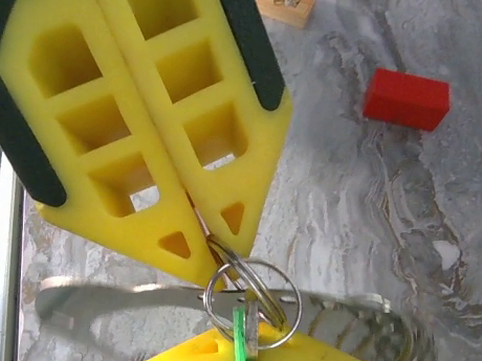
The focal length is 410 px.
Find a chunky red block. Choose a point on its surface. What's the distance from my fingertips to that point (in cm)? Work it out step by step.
Where the fingertips would meet: pixel (247, 347), depth ≈ 9.3 cm
Chunky red block: pixel (412, 100), depth ≈ 31.6 cm
Forward = object depth − fingertip depth = 31.6 − 9.3 = 22.3 cm
Right of the fingertips ≈ 13.1 cm
Down from the fingertips ≈ -10.7 cm
Distance = √(forward² + right² + down²) = √(22.3² + 13.1² + (-10.7)²) = 28.0 cm
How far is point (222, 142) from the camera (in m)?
0.091
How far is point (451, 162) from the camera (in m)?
0.327
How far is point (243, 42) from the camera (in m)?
0.075
